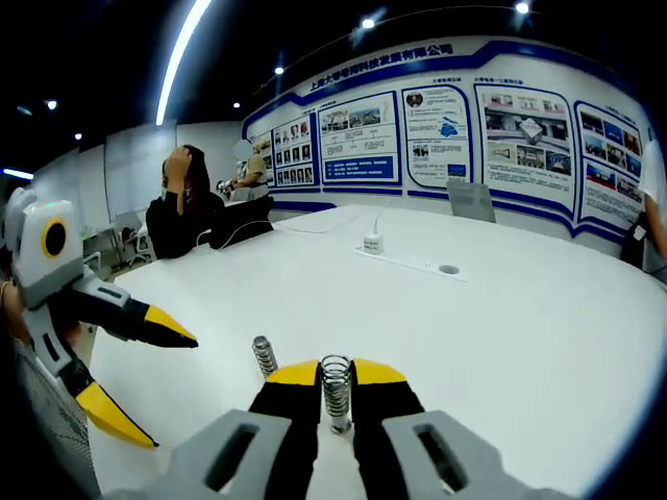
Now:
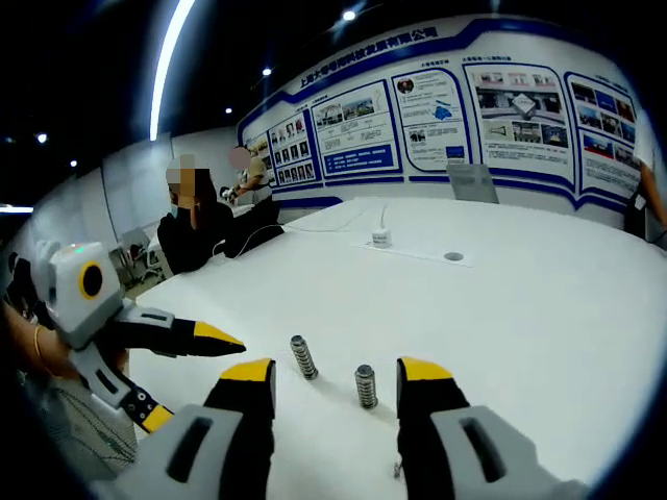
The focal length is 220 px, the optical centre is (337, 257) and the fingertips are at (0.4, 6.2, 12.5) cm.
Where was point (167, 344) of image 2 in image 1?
[117, 324]
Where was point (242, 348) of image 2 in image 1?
[193, 343]
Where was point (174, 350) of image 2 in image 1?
[124, 332]
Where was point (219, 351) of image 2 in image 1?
[169, 342]
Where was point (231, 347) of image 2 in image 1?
[182, 340]
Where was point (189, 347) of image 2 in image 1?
[139, 332]
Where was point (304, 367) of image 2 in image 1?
[266, 370]
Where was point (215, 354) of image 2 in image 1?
[164, 345]
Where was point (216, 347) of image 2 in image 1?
[166, 337]
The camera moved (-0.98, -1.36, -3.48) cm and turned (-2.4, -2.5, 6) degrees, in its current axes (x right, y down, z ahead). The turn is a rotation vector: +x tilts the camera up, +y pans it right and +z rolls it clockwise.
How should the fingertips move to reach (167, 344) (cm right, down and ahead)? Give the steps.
In image 1: (117, 324)
Lens distortion: too large to triangulate
Depth ≈ 13.2 cm
Right of the camera ≈ -14.3 cm
Down from the camera ≈ 7.3 cm
From the fingertips = (right, down, depth) − fingertips = (-14.3, 7.3, 13.2) − (0.4, 6.2, 12.5) = (-14.7, 1.1, 0.7) cm
Between the fingers? no
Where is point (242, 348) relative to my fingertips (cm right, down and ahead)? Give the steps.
In image 1: (193, 343)
Lens distortion: too large to triangulate
Depth ≈ 16.4 cm
Right of the camera ≈ -8.2 cm
Down from the camera ≈ 7.8 cm
From the fingertips = (right, down, depth) − fingertips = (-8.2, 7.8, 16.4) − (0.4, 6.2, 12.5) = (-8.6, 1.6, 3.9) cm
Between the fingers? no
